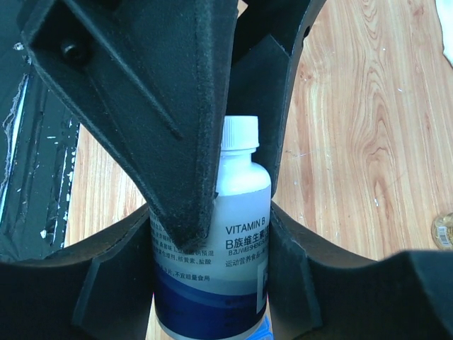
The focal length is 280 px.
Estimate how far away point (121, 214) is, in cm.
29.5
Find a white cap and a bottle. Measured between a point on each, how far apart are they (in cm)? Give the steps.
White cap: pixel (239, 136), depth ≈ 9.6 cm
Bottle: pixel (211, 290), depth ≈ 9.8 cm
Difference in the image plane ≈ 5.6 cm
Depth difference = 9.8 − 9.6 = 0.2 cm
Straight-line distance = √(difference in the image plane² + depth difference²) = √(5.6² + 0.2²) = 5.6 cm
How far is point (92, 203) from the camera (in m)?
0.294
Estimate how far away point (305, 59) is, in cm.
37.0
